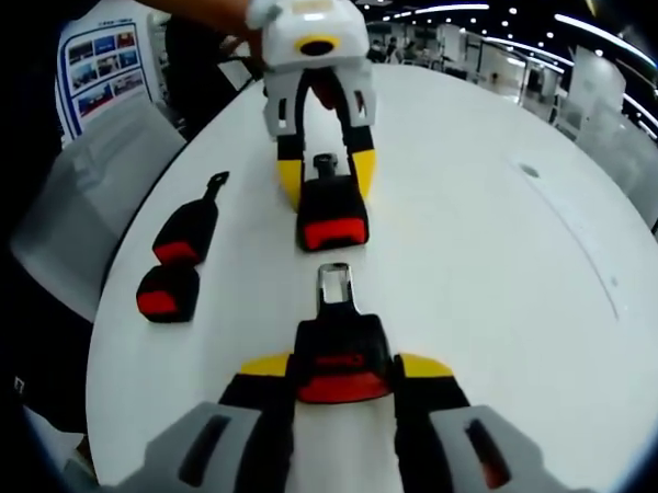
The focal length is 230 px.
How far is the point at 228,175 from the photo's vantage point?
0.275 metres

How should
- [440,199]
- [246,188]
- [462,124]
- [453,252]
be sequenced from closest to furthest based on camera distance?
[453,252], [440,199], [246,188], [462,124]

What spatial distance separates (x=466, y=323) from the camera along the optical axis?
0.128 metres

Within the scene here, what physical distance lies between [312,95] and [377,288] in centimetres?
59.2

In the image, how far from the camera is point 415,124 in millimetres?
346

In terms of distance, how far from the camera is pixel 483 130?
341 mm

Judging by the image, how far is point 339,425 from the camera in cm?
9.9

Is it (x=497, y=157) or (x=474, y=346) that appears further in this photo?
(x=497, y=157)

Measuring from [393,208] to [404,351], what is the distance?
127 mm

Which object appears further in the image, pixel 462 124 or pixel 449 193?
pixel 462 124

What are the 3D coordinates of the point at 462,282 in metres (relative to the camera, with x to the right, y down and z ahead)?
(0.098, 0.026, 0.148)

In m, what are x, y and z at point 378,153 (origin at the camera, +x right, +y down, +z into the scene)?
(0.063, -0.119, 0.274)

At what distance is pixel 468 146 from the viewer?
0.948 ft

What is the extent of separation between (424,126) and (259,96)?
587 millimetres

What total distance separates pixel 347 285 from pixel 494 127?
0.501 metres

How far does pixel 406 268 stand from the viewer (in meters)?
0.161

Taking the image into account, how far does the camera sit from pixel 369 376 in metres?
0.094

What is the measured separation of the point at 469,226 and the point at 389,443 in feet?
0.605

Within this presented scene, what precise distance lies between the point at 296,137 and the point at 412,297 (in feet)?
0.499

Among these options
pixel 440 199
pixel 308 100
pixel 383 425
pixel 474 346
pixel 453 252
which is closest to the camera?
pixel 383 425

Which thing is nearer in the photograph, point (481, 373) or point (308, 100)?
point (481, 373)

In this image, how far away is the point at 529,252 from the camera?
15.6 cm

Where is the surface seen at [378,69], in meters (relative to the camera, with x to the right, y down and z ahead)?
(0.255, -0.957, 0.955)
